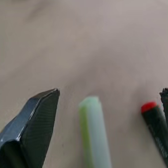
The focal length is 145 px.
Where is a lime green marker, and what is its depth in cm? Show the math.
Pixel: (95, 131)
Edges: (81, 135), (105, 131)
Size in pixels = sqrt((105 - 81)^2 + (135 - 131)^2) = 24 px
Physical size ≈ 2.1 cm
Distance from the camera = focal length * physical size / size in pixels = 145 * 2.1 / 24 = 12.7 cm
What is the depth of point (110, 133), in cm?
12.8
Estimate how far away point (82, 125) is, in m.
0.126
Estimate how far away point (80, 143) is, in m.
0.119
